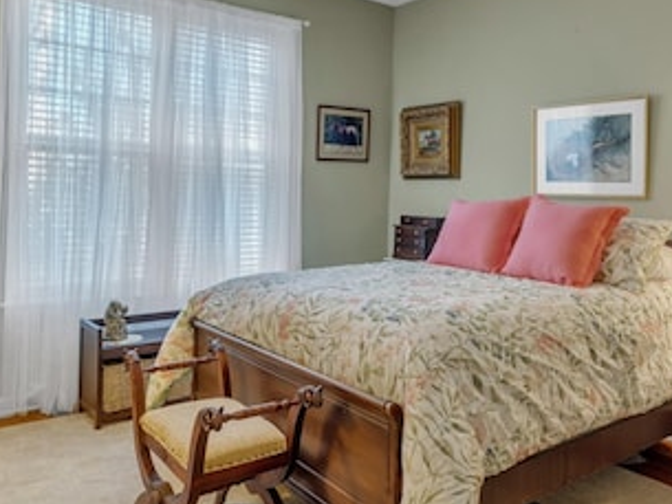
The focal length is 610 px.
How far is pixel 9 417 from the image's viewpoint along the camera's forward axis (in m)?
3.50

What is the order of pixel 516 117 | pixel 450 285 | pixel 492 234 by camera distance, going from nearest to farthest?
pixel 450 285 → pixel 492 234 → pixel 516 117

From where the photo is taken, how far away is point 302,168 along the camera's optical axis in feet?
14.8

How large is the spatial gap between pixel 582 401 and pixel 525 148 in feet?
6.87

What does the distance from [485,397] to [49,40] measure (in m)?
3.00

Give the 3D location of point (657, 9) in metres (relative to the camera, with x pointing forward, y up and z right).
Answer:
(3.11, 1.32, 1.75)

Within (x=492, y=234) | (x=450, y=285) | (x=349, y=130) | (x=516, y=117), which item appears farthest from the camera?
(x=349, y=130)

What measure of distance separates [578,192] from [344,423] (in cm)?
228

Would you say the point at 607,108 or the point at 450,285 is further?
the point at 607,108

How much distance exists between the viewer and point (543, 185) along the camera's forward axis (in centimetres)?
374

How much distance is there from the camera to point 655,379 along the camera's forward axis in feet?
8.26

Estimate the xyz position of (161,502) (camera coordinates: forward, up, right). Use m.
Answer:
(2.04, -0.78, -0.53)

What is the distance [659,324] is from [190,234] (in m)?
2.75

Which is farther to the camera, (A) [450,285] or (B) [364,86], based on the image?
(B) [364,86]

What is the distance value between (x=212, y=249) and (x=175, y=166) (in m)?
0.60

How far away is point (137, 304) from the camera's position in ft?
12.7

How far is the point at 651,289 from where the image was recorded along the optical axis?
107 inches

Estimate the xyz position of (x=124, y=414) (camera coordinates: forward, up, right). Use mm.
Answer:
(3458, -852, -1112)

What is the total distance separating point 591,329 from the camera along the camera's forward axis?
91.0 inches

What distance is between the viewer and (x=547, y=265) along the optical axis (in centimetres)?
284

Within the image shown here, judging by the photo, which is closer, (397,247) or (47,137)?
(47,137)

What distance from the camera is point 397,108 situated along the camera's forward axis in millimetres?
4879

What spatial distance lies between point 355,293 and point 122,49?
2.23 metres
